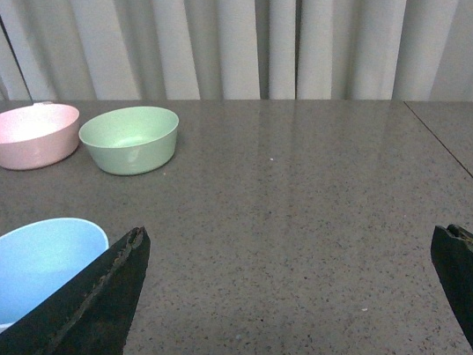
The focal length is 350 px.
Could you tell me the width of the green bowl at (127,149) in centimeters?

11 centimeters

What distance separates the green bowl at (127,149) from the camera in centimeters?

38 centimeters

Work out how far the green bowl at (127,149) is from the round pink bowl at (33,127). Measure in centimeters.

20 centimeters

